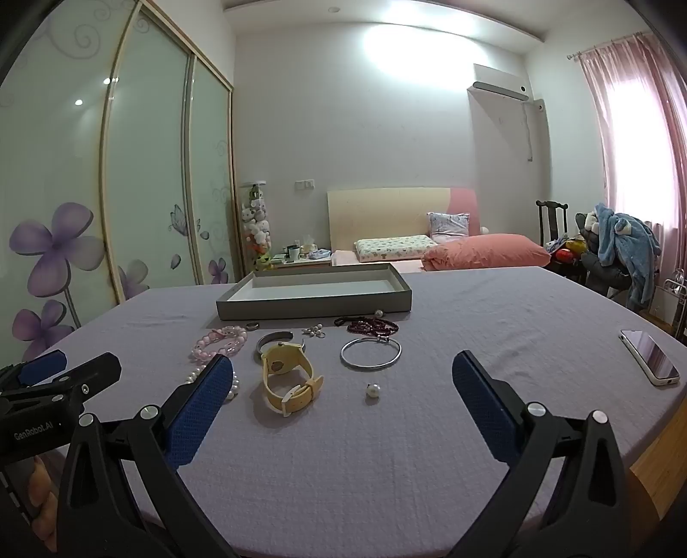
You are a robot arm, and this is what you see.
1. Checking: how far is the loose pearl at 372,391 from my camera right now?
about 22.6 centimetres
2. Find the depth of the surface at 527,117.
about 214.2 centimetres
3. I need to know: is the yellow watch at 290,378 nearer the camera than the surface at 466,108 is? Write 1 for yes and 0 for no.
1
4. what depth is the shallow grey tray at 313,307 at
about 40.8 centimetres
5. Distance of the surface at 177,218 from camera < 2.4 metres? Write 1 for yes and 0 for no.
1
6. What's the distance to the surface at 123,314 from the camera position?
about 45.2 centimetres
